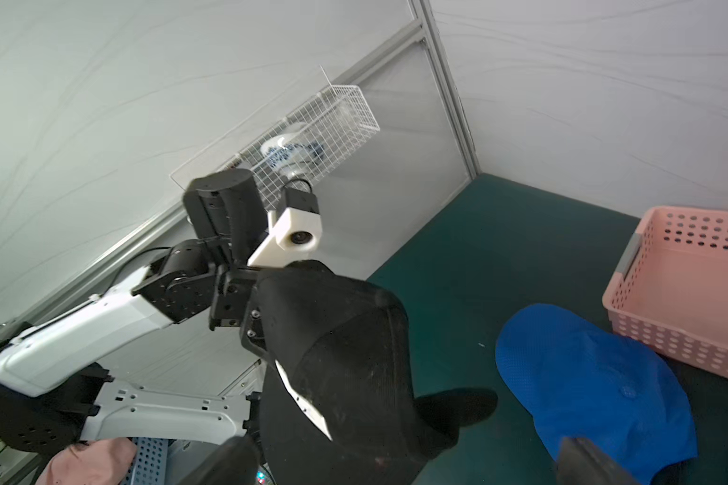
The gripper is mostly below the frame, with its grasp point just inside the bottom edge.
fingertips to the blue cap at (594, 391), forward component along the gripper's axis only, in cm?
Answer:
23.3 cm
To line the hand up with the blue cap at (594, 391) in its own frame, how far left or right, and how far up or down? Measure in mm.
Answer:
237 mm to the right, 211 mm down
